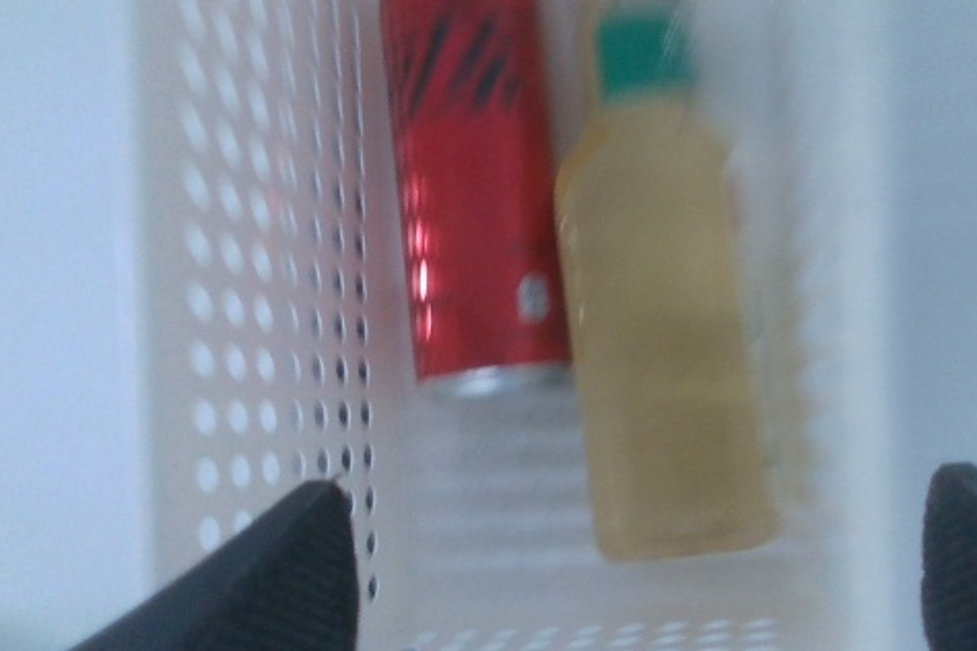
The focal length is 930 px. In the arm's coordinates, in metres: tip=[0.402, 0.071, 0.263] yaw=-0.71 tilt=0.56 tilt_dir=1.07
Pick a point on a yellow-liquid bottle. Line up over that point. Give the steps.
Yellow-liquid bottle: pixel (664, 347)
Where the gripper would land: (702, 490)
Error right in the picture: about -0.008 m
Error up in the picture: about 0.042 m
Picture right, in the arm's axes = (cos(yaw), sin(yaw)) = (cos(-0.71), sin(-0.71)) = (0.758, -0.652)
Picture up, in the arm's axes = (-sin(yaw), cos(yaw)) = (0.652, 0.758)
Move = error right * picture right + error up * picture up = -0.008 * (0.758, -0.652) + 0.042 * (0.652, 0.758) = (0.021, 0.037) m
Target = tip + move = (0.402, 0.071) + (0.021, 0.037) = (0.423, 0.108) m
Distance to move = sqrt(0.021^2 + 0.037^2) = 0.043 m
Lined up to begin with (within 0.02 m)? 0.043 >= 0.02, so no
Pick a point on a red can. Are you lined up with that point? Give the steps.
Red can: pixel (470, 180)
Where the gripper would land: (702, 490)
Error right in the picture: about -0.066 m
Error up in the picture: about 0.096 m
Picture right, in the arm's axes = (cos(yaw), sin(yaw)) = (cos(-0.71), sin(-0.71)) = (0.758, -0.652)
Picture up, in the arm's axes = (-sin(yaw), cos(yaw)) = (0.652, 0.758)
Move = error right * picture right + error up * picture up = -0.066 * (0.758, -0.652) + 0.096 * (0.652, 0.758) = (0.013, 0.116) m
Target = tip + move = (0.402, 0.071) + (0.013, 0.116) = (0.415, 0.187) m
Distance to move = sqrt(0.013^2 + 0.116^2) = 0.117 m
Lined up (within 0.02 m)? 0.117 >= 0.02, so no
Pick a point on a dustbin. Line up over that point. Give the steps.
Dustbin: pixel (256, 244)
Where the gripper would land: (702, 490)
Error right in the picture: about -0.127 m
Error up in the picture: about 0.078 m
Picture right, in the arm's axes = (cos(yaw), sin(yaw)) = (cos(-0.71), sin(-0.71)) = (0.758, -0.652)
Picture up, in the arm's axes = (-sin(yaw), cos(yaw)) = (0.652, 0.758)
Move = error right * picture right + error up * picture up = -0.127 * (0.758, -0.652) + 0.078 * (0.652, 0.758) = (-0.045, 0.142) m
Target = tip + move = (0.402, 0.071) + (-0.045, 0.142) = (0.357, 0.213) m
Distance to move = sqrt((-0.045)^2 + 0.142^2) = 0.149 m
Lined up to begin with (within 0.02 m)? 0.149 >= 0.02, so no
